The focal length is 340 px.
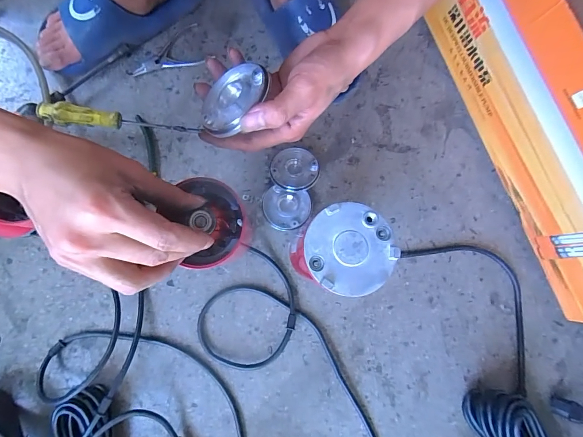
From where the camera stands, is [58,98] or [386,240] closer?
[386,240]

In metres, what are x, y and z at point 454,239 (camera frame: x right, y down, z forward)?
(0.248, 0.029, 0.547)

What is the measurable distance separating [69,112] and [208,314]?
35.5 centimetres

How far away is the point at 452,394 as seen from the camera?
1.703 feet

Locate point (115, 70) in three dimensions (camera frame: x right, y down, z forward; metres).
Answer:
(-0.298, -0.250, 0.534)

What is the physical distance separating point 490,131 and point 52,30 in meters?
0.705

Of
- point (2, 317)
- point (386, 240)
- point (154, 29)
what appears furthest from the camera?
point (154, 29)

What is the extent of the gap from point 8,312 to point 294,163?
476 millimetres

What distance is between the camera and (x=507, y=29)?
44.4 cm

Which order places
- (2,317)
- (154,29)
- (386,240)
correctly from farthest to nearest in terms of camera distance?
(154,29)
(2,317)
(386,240)

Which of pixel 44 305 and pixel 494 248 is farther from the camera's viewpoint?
pixel 494 248

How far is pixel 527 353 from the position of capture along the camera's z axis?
535 millimetres

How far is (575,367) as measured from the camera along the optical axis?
540mm

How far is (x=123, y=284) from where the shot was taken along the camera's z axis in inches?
8.89

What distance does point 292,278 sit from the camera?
0.515 metres

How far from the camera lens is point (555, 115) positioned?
0.429 metres

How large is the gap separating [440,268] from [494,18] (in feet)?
1.161

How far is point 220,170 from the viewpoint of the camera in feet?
1.717

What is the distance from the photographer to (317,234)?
283 mm

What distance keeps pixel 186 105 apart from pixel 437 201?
428mm

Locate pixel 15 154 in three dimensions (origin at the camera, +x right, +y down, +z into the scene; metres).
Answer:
(-0.182, -0.042, 0.208)

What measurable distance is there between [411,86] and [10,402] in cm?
76.8
